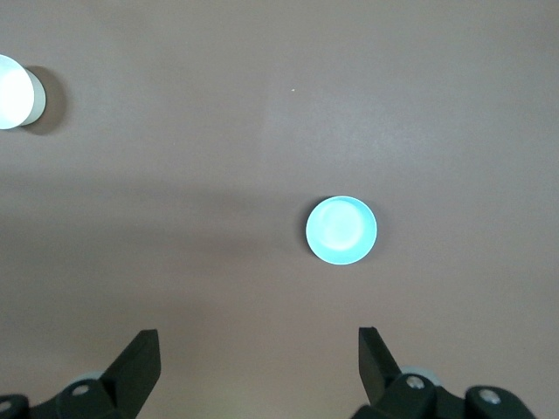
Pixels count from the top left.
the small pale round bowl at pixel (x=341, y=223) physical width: 12.1 cm
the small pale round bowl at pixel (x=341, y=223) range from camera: 60.0 cm
